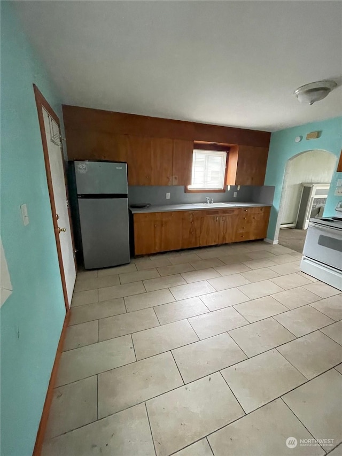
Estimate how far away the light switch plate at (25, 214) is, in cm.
107.7
